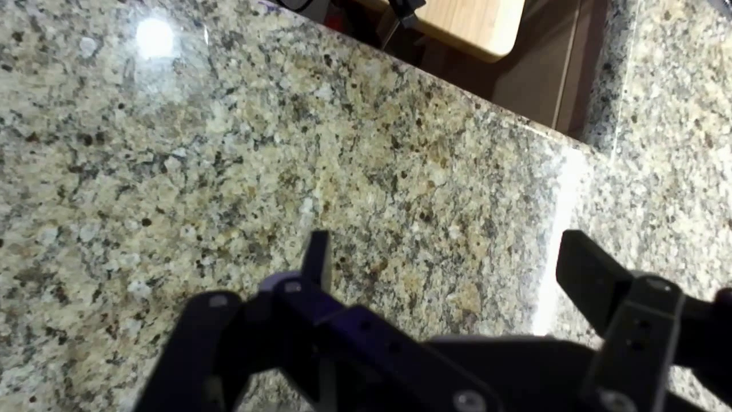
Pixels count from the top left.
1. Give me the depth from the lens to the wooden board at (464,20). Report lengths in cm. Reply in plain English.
Along the camera's viewing axis, the wooden board at (464,20) is 41.2 cm out.
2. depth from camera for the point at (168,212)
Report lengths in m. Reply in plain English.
From the lens, the point at (168,212) is about 0.262 m away.
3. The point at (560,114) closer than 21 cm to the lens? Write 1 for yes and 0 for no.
0
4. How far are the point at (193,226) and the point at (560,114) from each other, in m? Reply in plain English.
Straight-line distance, the point at (193,226) to the point at (560,114): 0.423 m.
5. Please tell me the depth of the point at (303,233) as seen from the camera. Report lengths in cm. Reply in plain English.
Measured from the camera, the point at (303,233) is 28.5 cm away.
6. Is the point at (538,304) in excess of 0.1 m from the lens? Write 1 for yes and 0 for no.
1
